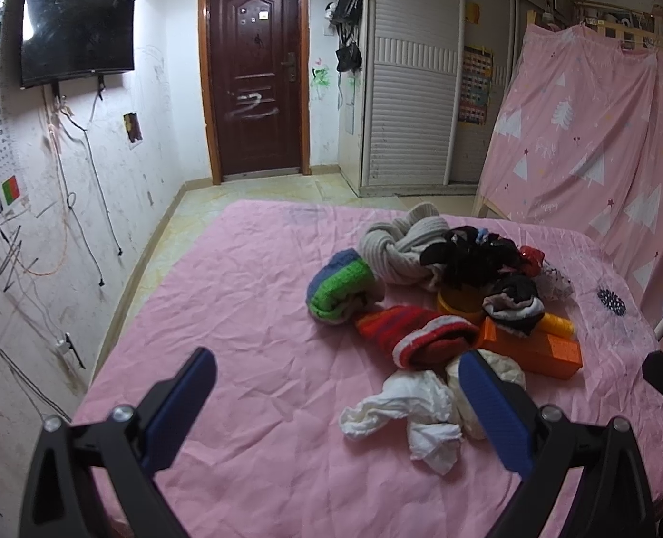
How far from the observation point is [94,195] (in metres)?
0.958

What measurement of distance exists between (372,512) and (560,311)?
25.7cm

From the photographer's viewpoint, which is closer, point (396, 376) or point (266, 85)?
point (396, 376)

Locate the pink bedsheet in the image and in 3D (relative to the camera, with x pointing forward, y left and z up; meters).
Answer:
(247, 306), at (0.235, 0.070, -0.031)

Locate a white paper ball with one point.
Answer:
(505, 372)

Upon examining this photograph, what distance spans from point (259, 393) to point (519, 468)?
15.5cm

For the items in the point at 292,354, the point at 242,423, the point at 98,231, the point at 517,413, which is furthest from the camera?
the point at 98,231

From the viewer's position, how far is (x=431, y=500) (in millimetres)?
112

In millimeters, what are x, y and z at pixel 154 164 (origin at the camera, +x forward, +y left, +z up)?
(1688, 1237, 735)

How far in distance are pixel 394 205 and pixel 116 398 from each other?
2107 mm

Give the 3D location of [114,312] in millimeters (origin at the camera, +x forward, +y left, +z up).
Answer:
(1078, 1011, -196)

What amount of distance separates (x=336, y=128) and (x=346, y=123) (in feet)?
0.844

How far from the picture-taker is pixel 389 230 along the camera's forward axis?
0.865 feet

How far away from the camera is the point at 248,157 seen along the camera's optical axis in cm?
243.2

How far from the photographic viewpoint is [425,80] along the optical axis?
5.573 feet

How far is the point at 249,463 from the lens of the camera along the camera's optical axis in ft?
0.435

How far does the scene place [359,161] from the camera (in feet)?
6.689

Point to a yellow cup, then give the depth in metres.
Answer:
(460, 300), 0.212 metres

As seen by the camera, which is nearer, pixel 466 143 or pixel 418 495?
pixel 418 495

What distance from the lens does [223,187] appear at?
7.902 ft
